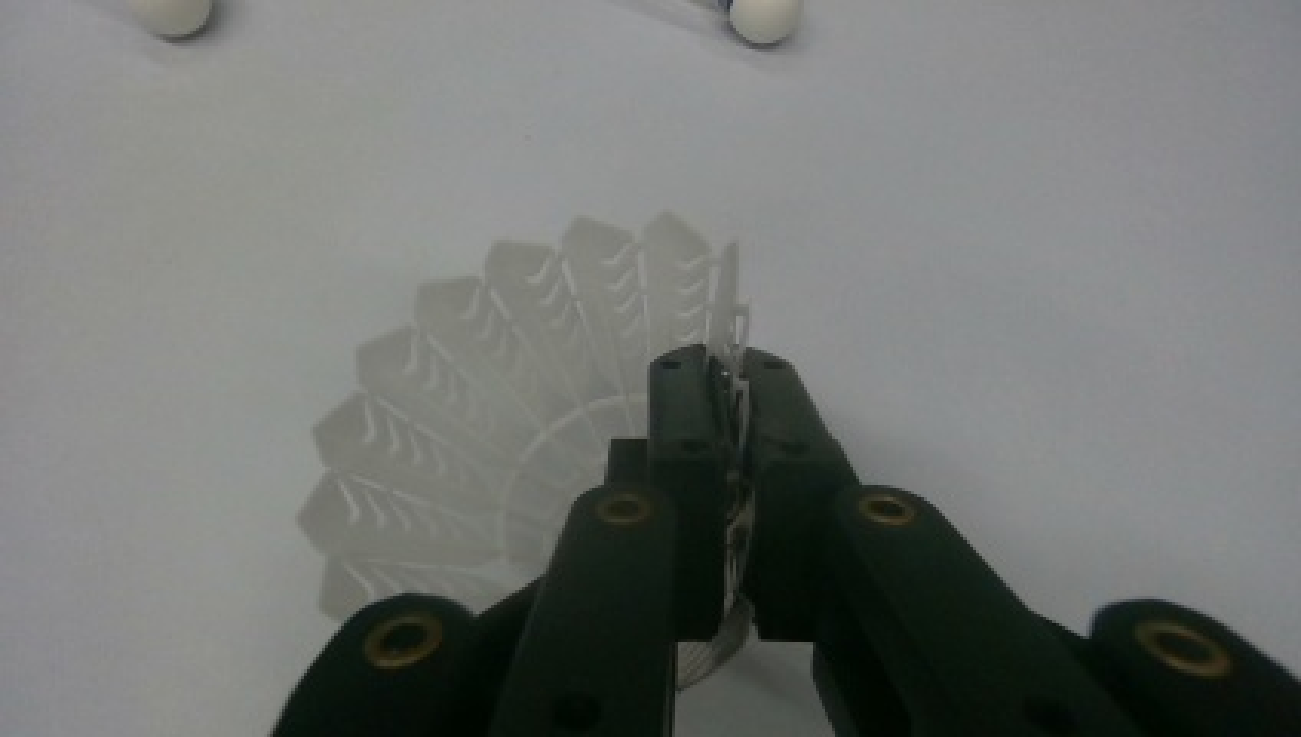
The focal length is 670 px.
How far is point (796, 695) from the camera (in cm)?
14.4
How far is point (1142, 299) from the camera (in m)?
0.199
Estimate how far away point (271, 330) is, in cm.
18.1
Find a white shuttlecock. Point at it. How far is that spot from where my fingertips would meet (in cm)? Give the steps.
Where the fingertips would meet: pixel (701, 418), depth ~ 11.2 cm
White shuttlecock: pixel (489, 406), depth ~ 17.3 cm
Forward = object depth - fingertip depth = 17.3 - 11.2 = 6.1 cm
Right of the fingertips ~ -5.0 cm
Down from the fingertips ~ 0.1 cm
Distance = sqrt(forward**2 + right**2 + down**2) = sqrt(6.1**2 + (-5.0)**2 + 0.1**2) = 7.9 cm
